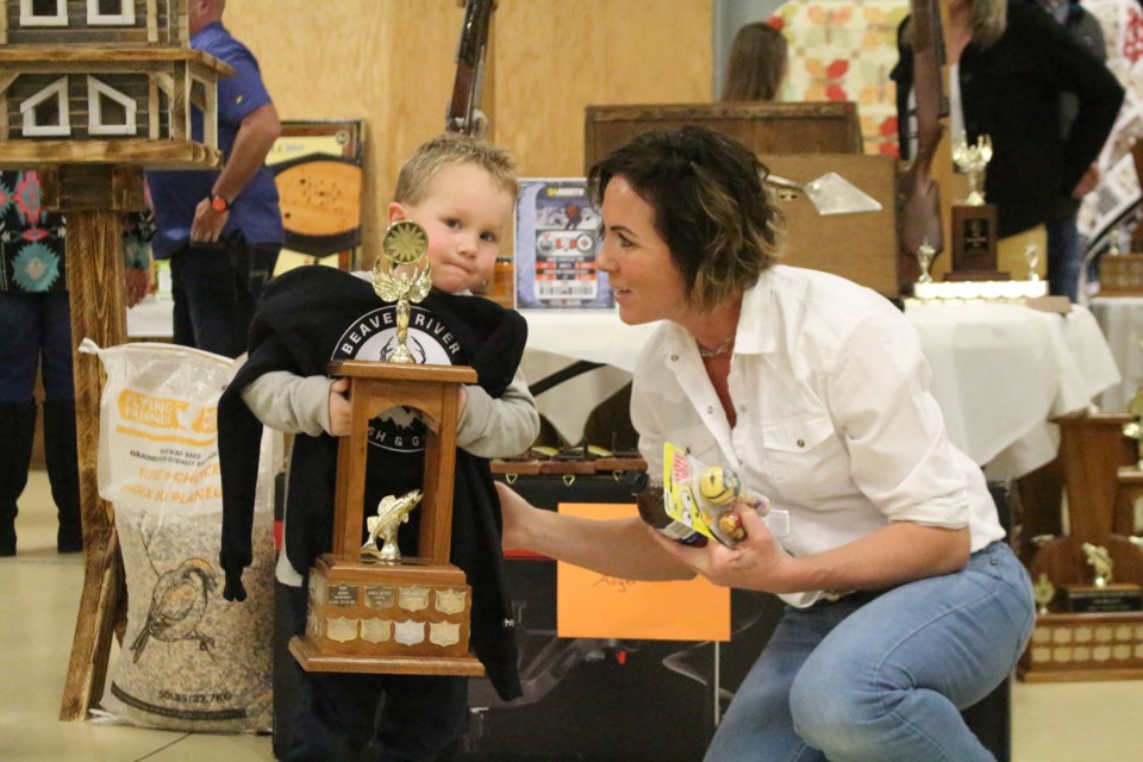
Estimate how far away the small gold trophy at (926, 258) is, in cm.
536.3
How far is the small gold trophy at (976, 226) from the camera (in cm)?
563.5
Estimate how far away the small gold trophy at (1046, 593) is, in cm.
566.8
